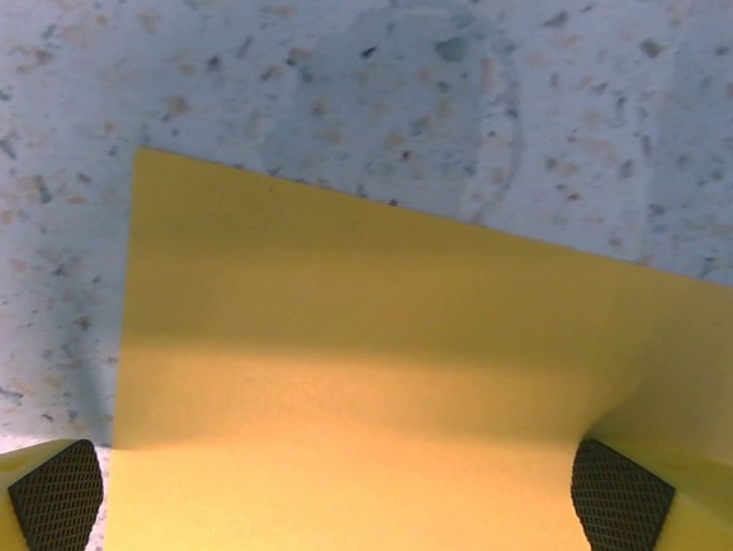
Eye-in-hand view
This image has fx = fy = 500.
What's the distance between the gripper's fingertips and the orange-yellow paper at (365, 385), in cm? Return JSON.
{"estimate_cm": 1.6}
